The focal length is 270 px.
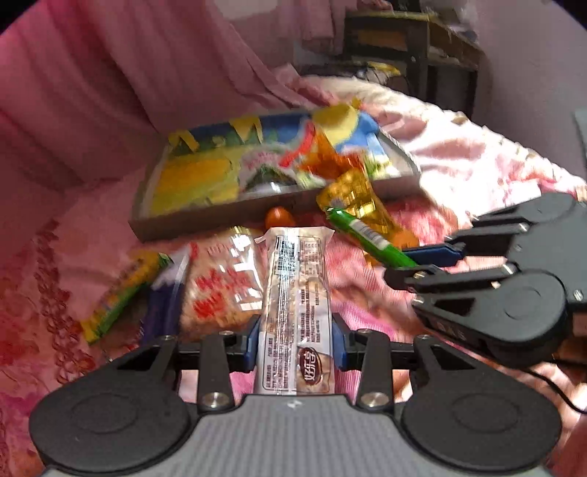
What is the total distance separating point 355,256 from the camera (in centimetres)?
26.6

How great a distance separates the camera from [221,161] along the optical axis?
0.40 metres

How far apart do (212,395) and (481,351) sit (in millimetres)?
110

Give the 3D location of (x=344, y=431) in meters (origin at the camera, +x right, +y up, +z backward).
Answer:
(0.011, -0.039, -0.050)

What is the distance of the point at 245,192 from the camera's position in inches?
12.45

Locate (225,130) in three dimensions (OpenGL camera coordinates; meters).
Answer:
(-0.128, 0.225, -0.443)

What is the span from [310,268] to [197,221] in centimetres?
17.4

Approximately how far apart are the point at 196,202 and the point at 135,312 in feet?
0.56

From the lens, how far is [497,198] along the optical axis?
1.020 feet

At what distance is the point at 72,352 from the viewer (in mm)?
184

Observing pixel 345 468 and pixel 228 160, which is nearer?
pixel 345 468

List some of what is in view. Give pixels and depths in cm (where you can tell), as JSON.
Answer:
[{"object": "long clear-wrapped snack bar", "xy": [293, 293]}, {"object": "gray tray", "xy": [205, 215], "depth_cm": 27.9}]

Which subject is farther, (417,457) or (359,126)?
(359,126)

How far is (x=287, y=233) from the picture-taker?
0.18 m

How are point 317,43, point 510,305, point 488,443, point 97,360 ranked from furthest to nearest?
point 317,43 → point 97,360 → point 510,305 → point 488,443

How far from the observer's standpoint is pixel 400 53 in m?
0.66

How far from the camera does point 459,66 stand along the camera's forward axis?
90.4 cm

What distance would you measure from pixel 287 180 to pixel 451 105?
6.170ft
